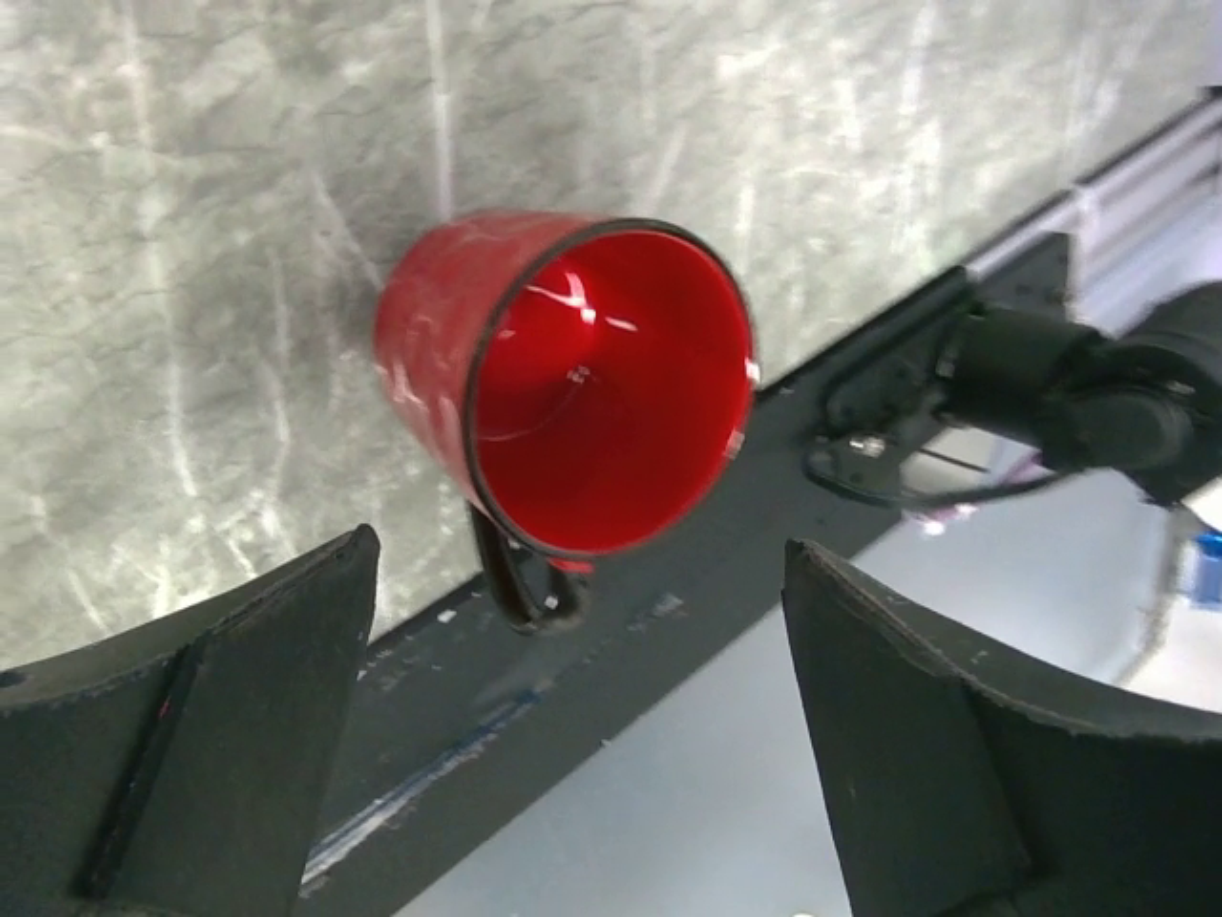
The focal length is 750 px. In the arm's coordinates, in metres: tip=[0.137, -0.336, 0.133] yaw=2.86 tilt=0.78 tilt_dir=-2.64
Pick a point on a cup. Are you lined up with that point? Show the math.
Cup: pixel (566, 354)
Going straight down, the gripper lands at: (495, 491)
Offset right in the picture ≈ 0.062 m
Offset up in the picture ≈ 0.013 m
Picture right, in the arm's axes = (cos(yaw), sin(yaw)) = (cos(2.86), sin(2.86)) = (-0.961, 0.278)
Picture up, in the arm's axes = (-sin(yaw), cos(yaw)) = (-0.278, -0.961)
Move = offset right × picture right + offset up × picture up = 0.062 × (-0.961, 0.278) + 0.013 × (-0.278, -0.961) = (-0.063, 0.005) m
Goal = tip + move = (0.137, -0.336) + (-0.063, 0.005) = (0.074, -0.331) m
Distance to move = √((-0.063)² + 0.005²) = 0.063 m
Lined up (within 0.02 m)? 0.063 ≥ 0.02, so no
